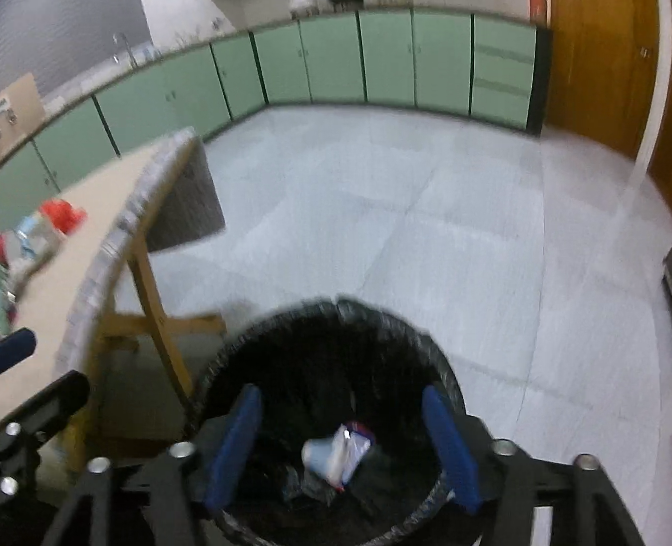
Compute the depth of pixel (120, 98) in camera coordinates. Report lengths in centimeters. Pixel (120, 98) lies at roughly 128.6 centimeters from the camera.
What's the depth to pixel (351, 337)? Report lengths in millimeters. The distance from the camera to pixel (351, 337) is 412 millimeters.
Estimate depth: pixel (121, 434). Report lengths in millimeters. The z-distance from the camera to pixel (121, 434) is 597 millimeters.
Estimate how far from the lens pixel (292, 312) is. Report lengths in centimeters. Seen from the camera, pixel (292, 312) lies at a depth of 42.5 centimeters.
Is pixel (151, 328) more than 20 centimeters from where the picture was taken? Yes.
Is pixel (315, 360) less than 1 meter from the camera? Yes.
